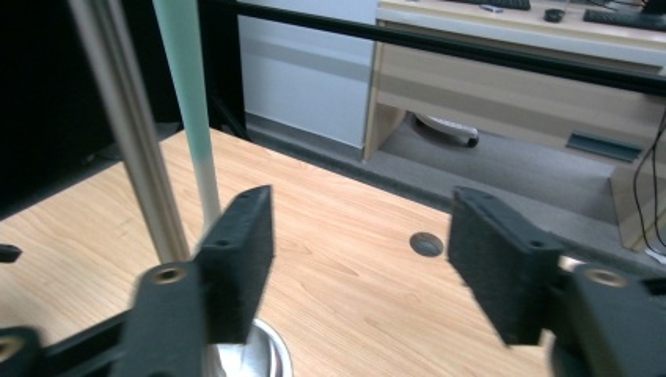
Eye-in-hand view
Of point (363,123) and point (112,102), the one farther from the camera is point (363,123).
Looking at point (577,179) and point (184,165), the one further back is point (577,179).
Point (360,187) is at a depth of 0.594 m.
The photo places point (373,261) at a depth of 0.464 m.
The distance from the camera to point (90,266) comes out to 0.436 m.
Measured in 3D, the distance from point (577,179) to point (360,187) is 1.621 m.
